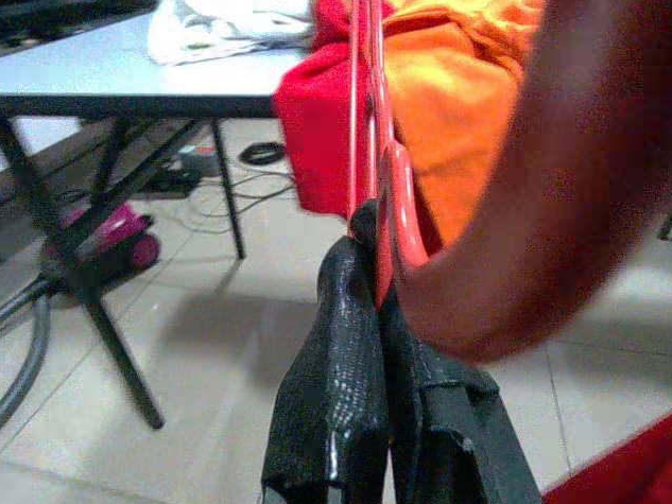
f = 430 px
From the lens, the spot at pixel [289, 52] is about 50.8 cm away.
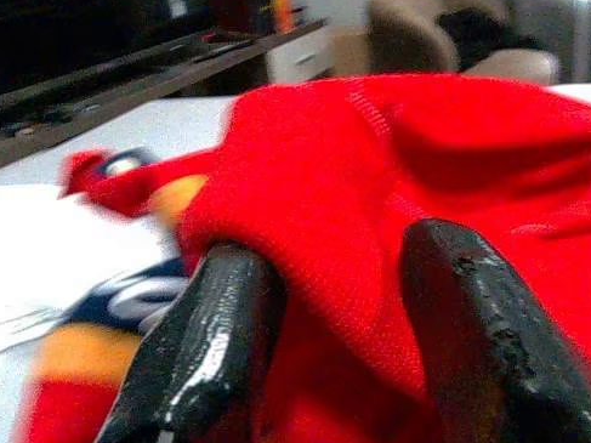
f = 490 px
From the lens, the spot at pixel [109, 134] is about 73.9 cm away.
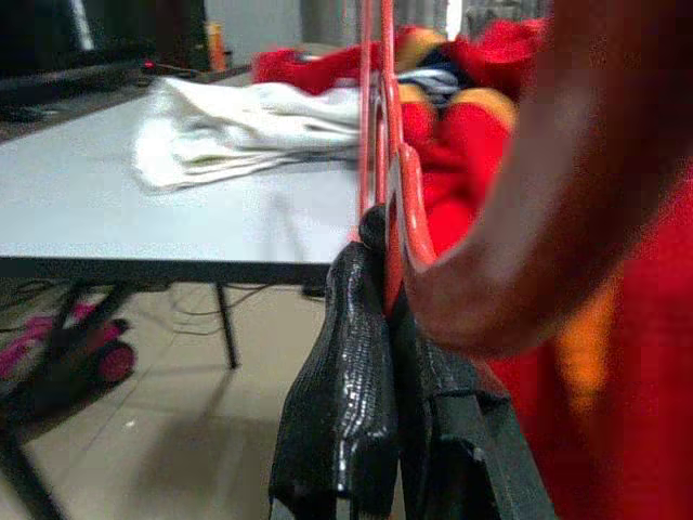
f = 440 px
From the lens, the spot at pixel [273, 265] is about 25.6 cm away.
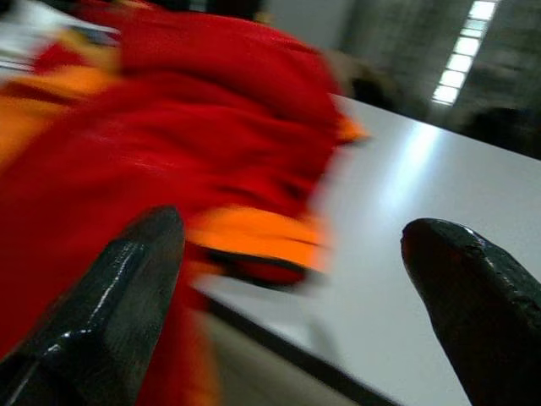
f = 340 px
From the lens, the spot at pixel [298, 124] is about 26.3 cm away.
